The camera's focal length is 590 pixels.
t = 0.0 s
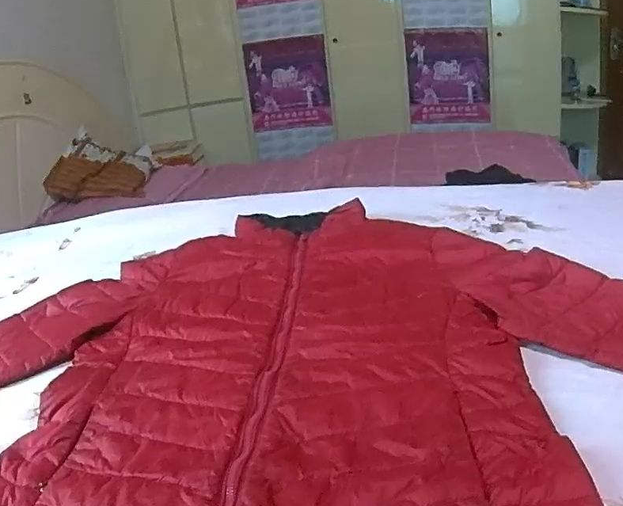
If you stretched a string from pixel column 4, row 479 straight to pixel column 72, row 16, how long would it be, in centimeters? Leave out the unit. 232.5
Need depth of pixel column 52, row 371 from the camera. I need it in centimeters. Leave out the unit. 53.5
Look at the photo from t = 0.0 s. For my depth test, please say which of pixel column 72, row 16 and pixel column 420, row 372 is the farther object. pixel column 72, row 16
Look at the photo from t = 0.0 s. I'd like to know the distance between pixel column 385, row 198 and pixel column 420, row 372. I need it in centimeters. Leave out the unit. 50.1
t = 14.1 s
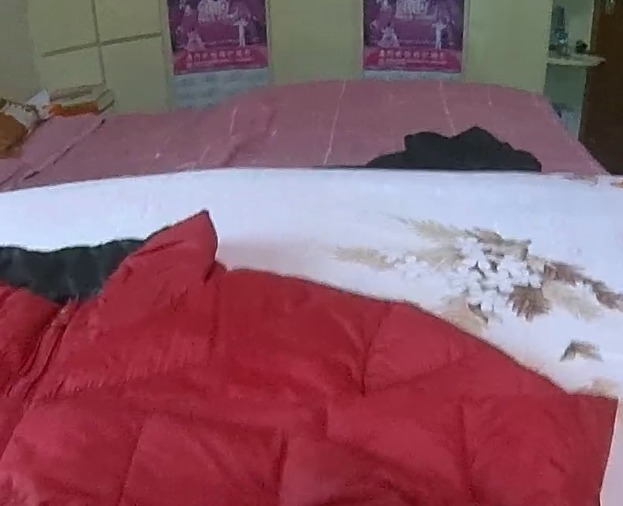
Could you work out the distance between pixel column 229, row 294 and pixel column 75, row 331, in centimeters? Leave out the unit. 8.3
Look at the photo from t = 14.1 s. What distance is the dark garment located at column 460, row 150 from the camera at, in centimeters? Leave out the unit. 104.7
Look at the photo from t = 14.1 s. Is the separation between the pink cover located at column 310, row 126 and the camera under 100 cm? no
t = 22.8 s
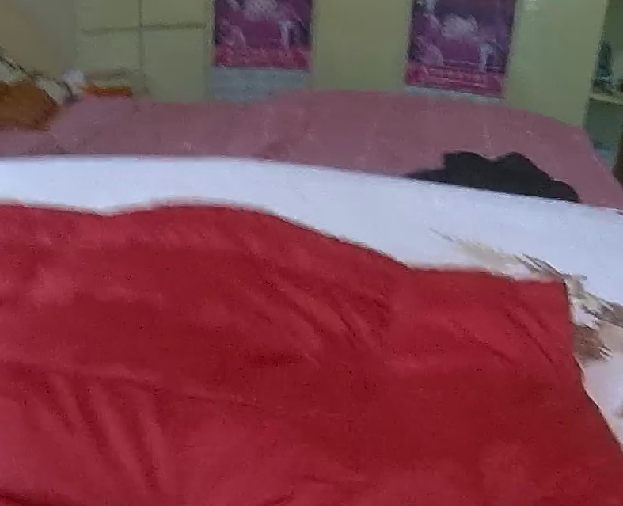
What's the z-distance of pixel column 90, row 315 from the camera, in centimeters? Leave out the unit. 20.1
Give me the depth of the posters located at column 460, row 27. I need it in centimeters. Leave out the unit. 203.4
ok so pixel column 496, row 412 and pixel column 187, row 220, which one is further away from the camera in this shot pixel column 187, row 220
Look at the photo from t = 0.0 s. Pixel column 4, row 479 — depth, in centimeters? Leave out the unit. 36.8
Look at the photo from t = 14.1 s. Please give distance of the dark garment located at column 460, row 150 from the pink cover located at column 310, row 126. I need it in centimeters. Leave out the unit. 51.0
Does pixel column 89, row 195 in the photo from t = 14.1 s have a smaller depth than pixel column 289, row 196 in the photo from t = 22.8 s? no
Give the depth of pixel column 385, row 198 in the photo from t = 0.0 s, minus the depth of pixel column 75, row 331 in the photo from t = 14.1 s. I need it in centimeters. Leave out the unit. 62.3
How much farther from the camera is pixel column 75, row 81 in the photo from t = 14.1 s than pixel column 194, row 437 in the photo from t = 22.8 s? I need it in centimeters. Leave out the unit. 207.7
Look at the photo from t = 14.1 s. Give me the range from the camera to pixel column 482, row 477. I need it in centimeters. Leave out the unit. 19.6
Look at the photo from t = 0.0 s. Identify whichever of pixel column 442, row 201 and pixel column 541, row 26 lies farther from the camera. pixel column 541, row 26
